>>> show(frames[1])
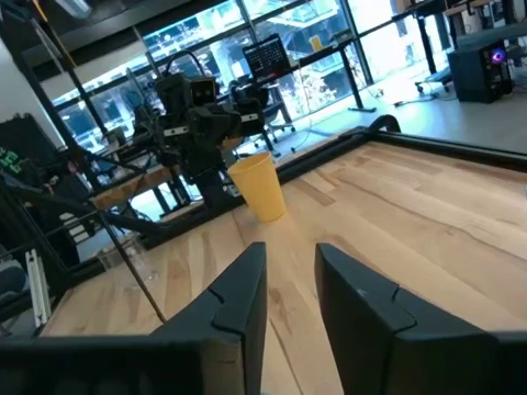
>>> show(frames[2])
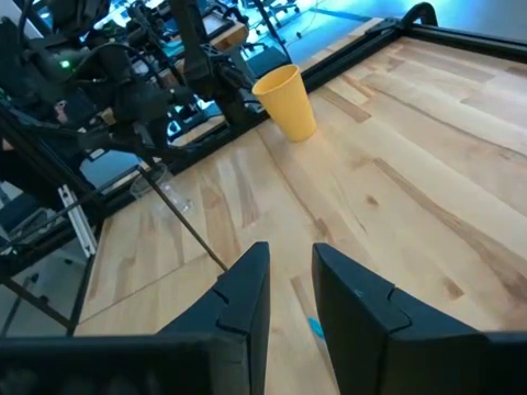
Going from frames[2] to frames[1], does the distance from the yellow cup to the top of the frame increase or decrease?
increase
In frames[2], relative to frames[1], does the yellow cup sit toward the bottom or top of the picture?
top
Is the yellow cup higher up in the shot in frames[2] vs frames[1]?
yes
